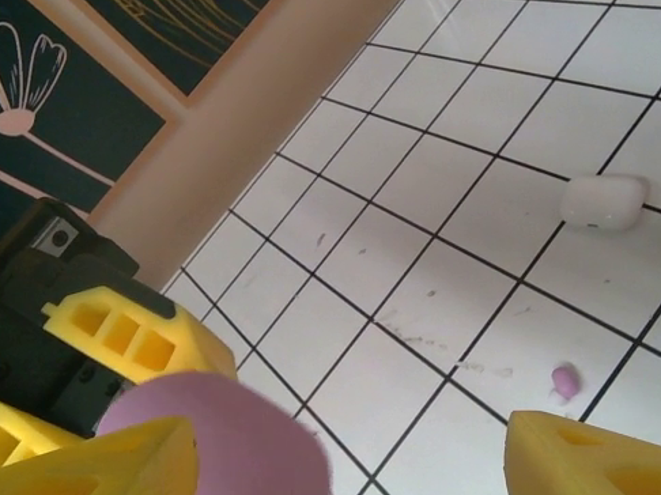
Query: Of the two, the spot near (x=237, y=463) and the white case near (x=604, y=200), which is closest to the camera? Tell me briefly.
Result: Looks like the spot near (x=237, y=463).
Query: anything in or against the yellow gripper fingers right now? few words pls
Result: Nothing clearly held; pink object beside left finger
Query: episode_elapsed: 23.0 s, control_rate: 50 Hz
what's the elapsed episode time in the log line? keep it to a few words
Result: 23.0 s
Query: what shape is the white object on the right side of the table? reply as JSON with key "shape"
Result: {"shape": "rounded rectangle"}
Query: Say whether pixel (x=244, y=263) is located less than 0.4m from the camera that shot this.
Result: no
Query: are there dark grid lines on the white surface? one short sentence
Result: Yes, dark lines form a grid across the white surface.
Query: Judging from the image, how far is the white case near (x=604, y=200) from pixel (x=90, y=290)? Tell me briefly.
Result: ~0.385m
